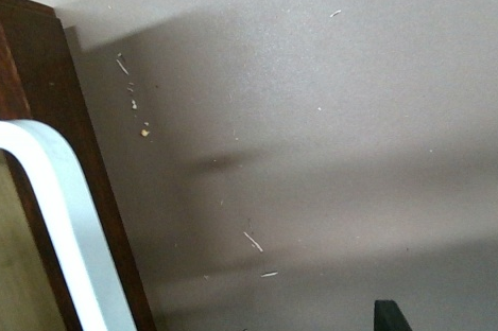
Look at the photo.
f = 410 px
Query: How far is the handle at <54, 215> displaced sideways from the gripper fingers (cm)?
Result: Best guess: 5.2 cm left.
